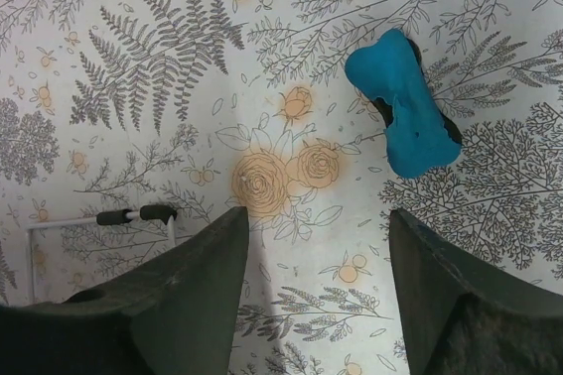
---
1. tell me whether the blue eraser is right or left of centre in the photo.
right
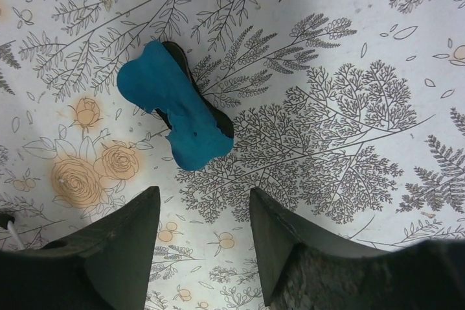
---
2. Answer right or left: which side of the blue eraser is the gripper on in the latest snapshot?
right
